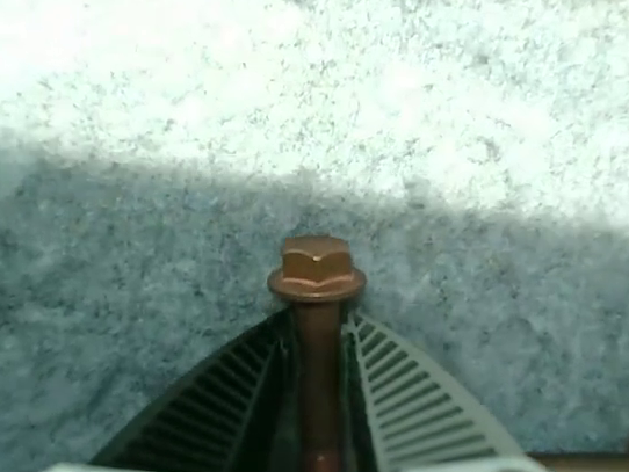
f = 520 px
Of point (580, 380) and point (243, 421), which is a longer way from the camera?
=> point (580, 380)
What's the range from the camera to the bolt at (316, 269) (centimeters)?
=> ~10.6 cm
How far is point (211, 153) from where the picture was taken (centimeters)?
=> ~11.2 cm
Find the depth of point (348, 62). Measure in centimeters.
=> ~11.2 cm
Along the viewing direction, how far away is point (622, 135) (centimeters)?
=> ~12.1 cm
